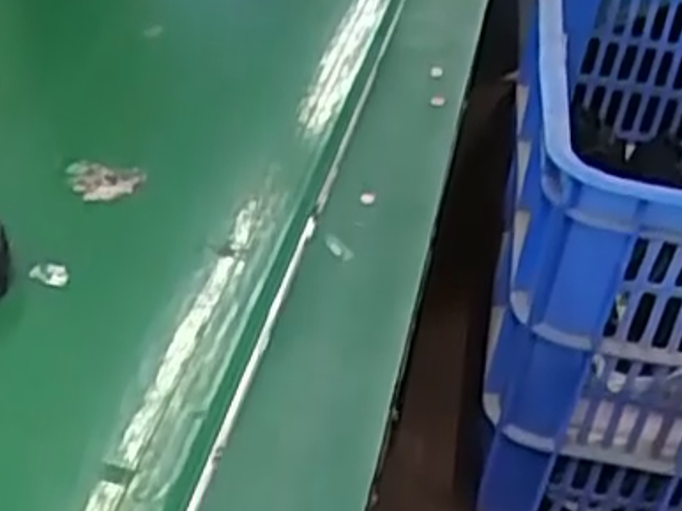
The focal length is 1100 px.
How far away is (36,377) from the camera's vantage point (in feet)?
1.299

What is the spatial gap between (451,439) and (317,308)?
36.98 inches

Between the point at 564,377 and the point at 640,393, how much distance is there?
1.97 inches

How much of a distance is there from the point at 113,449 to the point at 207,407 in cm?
3.6

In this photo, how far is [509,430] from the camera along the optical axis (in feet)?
2.328

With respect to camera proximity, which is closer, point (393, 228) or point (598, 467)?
point (393, 228)

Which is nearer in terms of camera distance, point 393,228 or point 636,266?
point 393,228

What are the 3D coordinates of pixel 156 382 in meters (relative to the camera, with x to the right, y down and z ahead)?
(-0.066, 0.046, 0.392)

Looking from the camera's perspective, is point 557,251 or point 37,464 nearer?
point 37,464

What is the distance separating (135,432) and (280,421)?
0.050 metres

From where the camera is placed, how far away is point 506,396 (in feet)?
2.335

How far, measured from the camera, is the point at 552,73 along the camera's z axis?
71.2 cm

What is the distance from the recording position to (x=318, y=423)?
0.389 meters

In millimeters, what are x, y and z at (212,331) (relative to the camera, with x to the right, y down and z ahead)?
(-49, 29, 424)

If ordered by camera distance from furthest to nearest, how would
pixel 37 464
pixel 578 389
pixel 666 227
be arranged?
pixel 578 389 → pixel 666 227 → pixel 37 464

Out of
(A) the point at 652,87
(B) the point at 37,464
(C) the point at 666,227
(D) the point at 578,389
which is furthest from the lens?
(A) the point at 652,87

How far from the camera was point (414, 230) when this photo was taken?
19.04 inches

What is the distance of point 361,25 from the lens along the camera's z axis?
0.673 meters

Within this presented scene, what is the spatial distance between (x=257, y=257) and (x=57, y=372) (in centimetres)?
10.2

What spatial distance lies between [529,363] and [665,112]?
0.348 meters

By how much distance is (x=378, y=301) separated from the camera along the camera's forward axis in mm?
450

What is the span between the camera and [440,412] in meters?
1.337

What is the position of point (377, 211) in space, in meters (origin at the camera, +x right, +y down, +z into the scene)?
(0.016, -0.020, 0.490)
